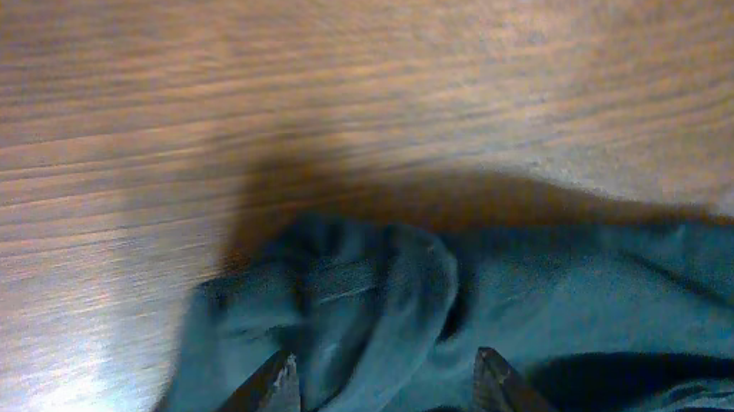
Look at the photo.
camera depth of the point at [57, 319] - 17 centimeters
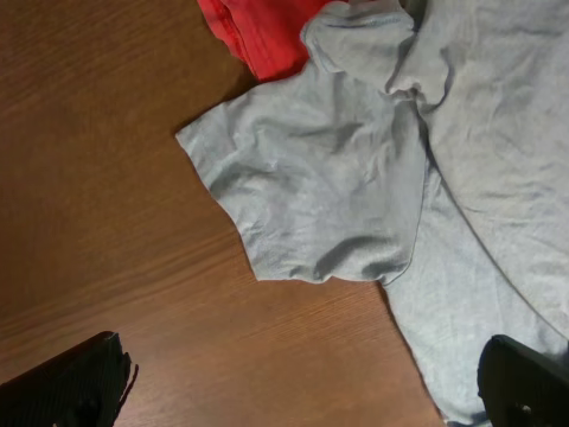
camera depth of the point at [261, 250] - 32 centimeters
